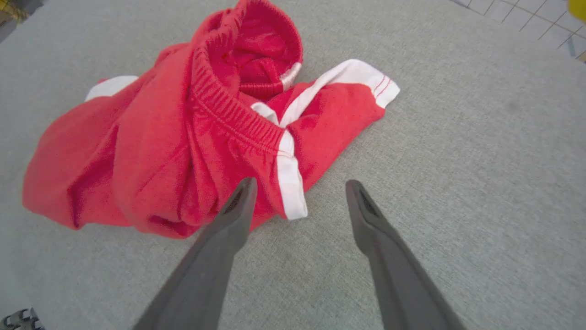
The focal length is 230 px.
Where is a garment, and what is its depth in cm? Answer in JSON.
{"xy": [145, 157], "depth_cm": 10.5}
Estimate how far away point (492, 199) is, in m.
0.142
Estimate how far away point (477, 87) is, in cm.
17.4
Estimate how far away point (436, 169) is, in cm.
15.2
